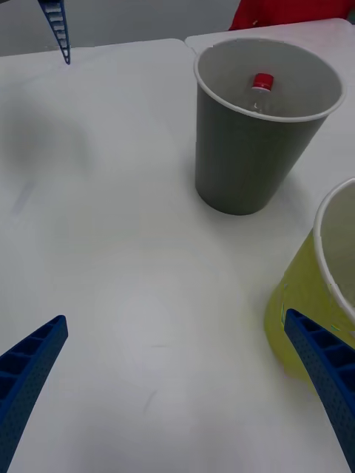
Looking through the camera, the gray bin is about 41.4 centimeters away.
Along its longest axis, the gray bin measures 25.4 centimeters.
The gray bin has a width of 17.6 centimeters.
